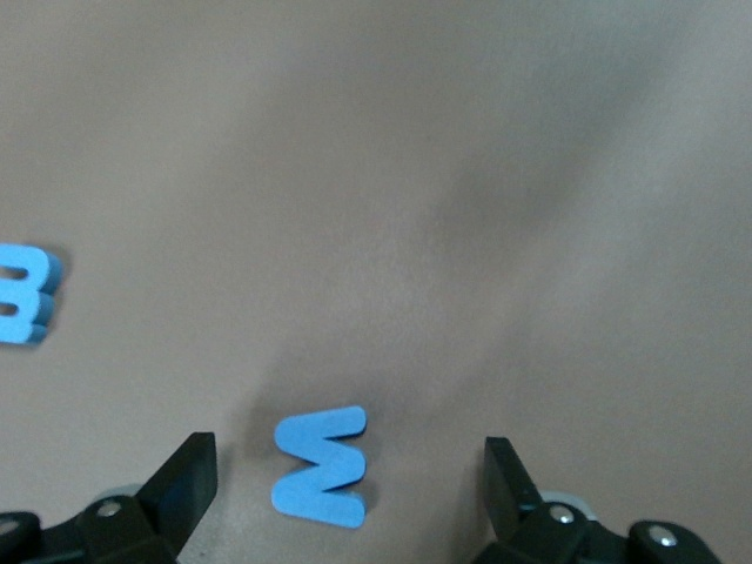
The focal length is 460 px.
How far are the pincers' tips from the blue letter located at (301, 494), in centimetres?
The fingertips are 2 centimetres from the blue letter located at (301, 494).

